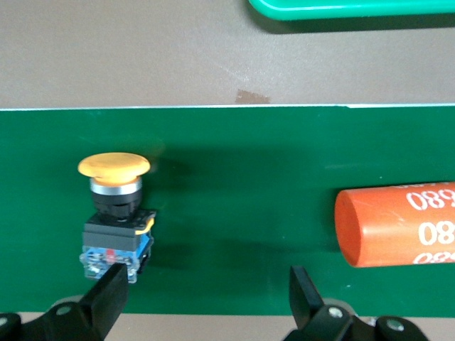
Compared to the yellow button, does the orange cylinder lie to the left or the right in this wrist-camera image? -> right
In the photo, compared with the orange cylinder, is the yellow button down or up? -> up
